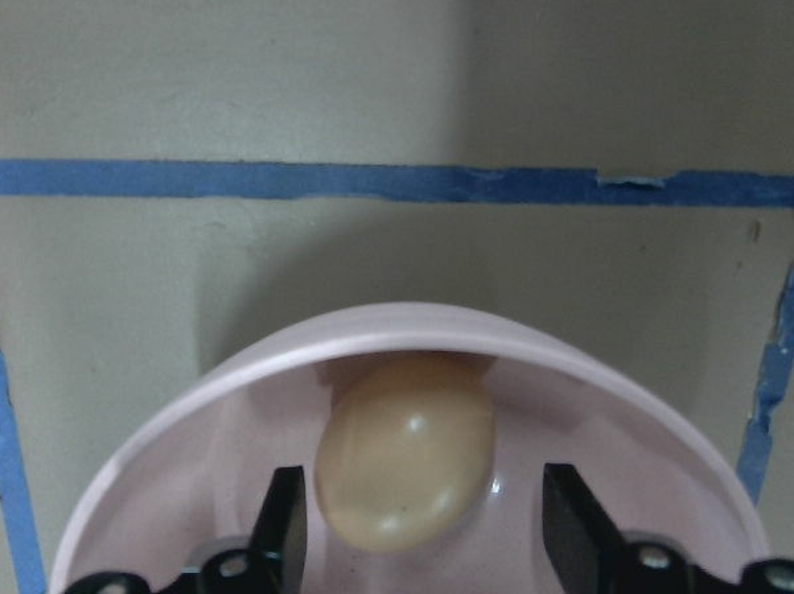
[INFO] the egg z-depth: 6.0 inches
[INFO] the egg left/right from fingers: 0.2 inches to the left
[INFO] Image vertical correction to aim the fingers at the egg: up
